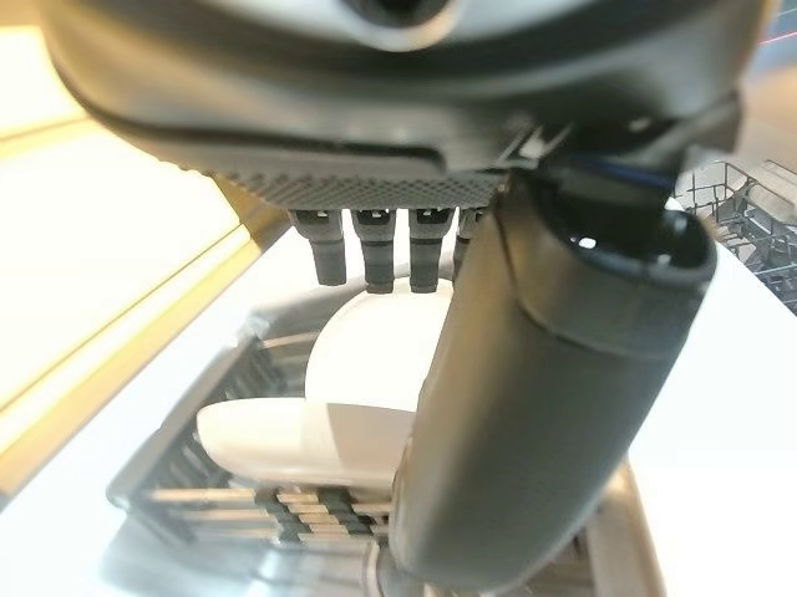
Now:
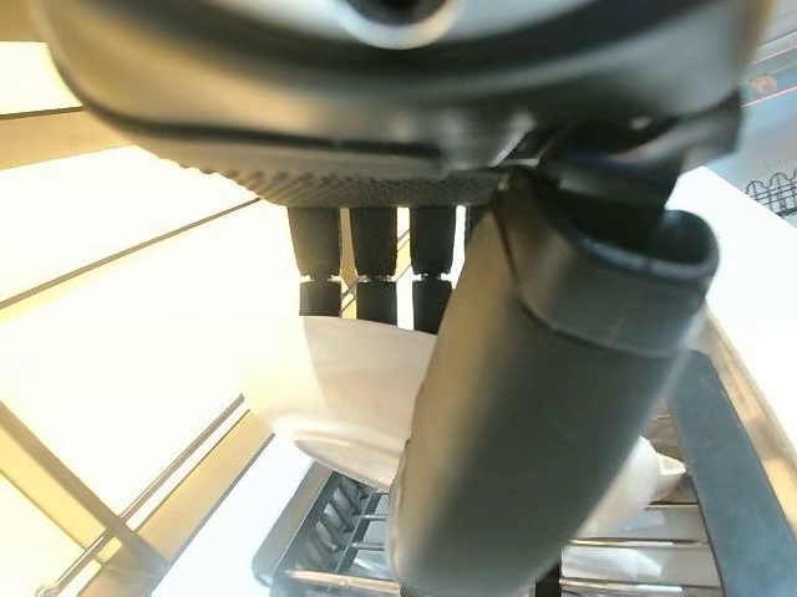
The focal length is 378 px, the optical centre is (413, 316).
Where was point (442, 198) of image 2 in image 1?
on the gripper
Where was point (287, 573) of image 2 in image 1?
[147, 494]
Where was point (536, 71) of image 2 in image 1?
on the gripper
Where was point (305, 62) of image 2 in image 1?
on the gripper
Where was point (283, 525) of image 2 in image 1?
[145, 450]
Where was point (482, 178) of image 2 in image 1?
on the gripper
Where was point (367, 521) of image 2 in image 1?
hidden
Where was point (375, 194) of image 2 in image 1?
on the gripper
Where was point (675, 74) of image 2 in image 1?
on the gripper
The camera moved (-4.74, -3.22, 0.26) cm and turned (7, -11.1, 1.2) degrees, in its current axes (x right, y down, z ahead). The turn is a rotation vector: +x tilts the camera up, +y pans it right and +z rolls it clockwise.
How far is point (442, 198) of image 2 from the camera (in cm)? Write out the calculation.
In image 1: it moves with the camera, so can't triangulate
Depth: about 8.0 cm
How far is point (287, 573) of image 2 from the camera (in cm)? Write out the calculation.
In image 1: (147, 494)
Lens distortion: small
Without the rotation = (147, 494) rotated by (-7, 11.1, -1.2) degrees = (236, 535)
Shift in x = 236 - 287 = -51 px
Pixels from centre = 236 - 413 = -177 px
Depth = (focal length * move right - pixels from centre * move ahead) / shift = (378 * (-4.74) - (-177) * 0.26) / (-51) = (-1791.72 - (-46.02)) / (-51) = -1745.7 / (-51) = 34.2 cm
